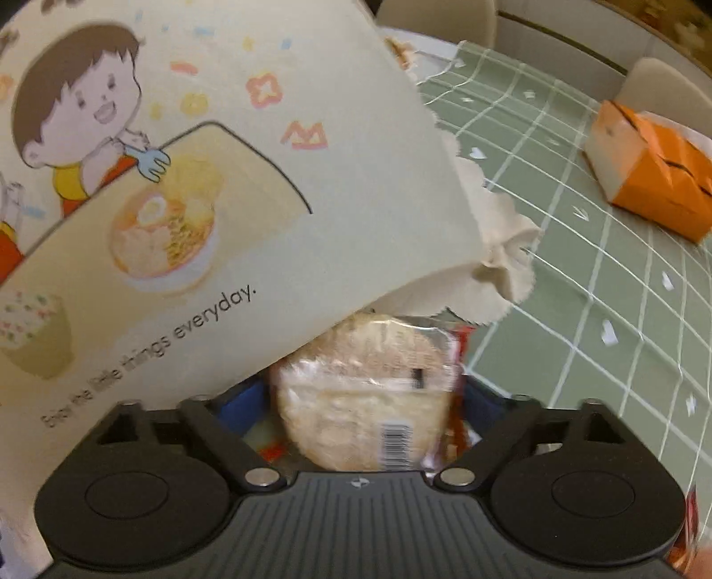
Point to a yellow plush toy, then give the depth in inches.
Not in the image.
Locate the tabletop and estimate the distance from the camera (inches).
578,285, 7.2 in
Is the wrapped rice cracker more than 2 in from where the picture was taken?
Yes.
